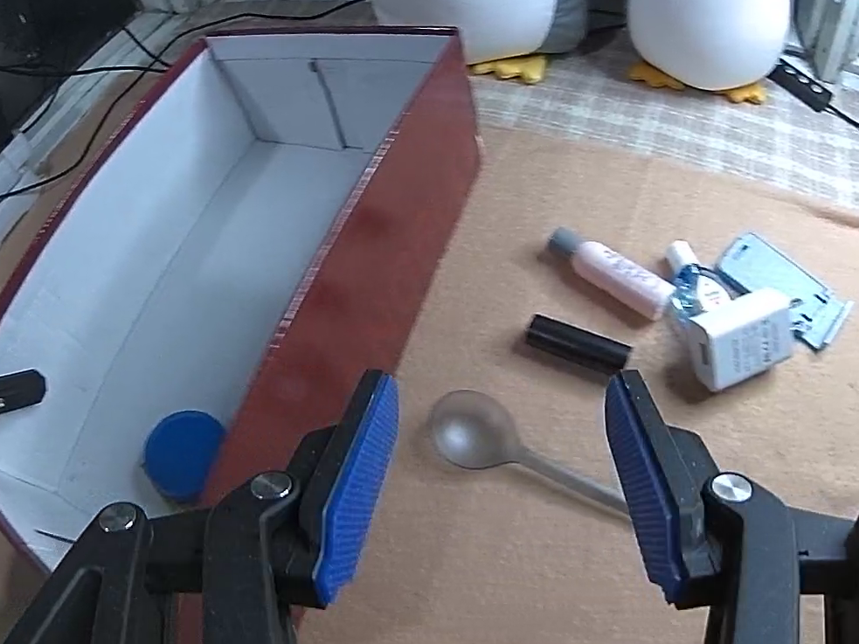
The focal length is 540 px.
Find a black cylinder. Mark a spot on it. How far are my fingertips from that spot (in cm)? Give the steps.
Where the fingertips would meet: pixel (504, 392), depth ≈ 12.9 cm
Black cylinder: pixel (577, 338), depth ≈ 25.5 cm
Ahead = object depth − fingertip depth = 25.5 − 12.9 = 12.6 cm
Right of the fingertips ≈ 3.6 cm
Down from the fingertips ≈ 0.9 cm
Distance = √(ahead² + right² + down²) = √(12.6² + 3.6² + 0.9²) = 13.1 cm
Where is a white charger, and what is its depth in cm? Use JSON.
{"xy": [743, 338], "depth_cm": 22.8}
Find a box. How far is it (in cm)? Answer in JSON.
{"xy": [376, 251], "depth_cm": 22.3}
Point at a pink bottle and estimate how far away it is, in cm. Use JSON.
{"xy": [612, 273], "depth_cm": 27.1}
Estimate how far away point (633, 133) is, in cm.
36.0
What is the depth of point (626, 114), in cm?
37.1
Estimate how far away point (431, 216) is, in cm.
27.5
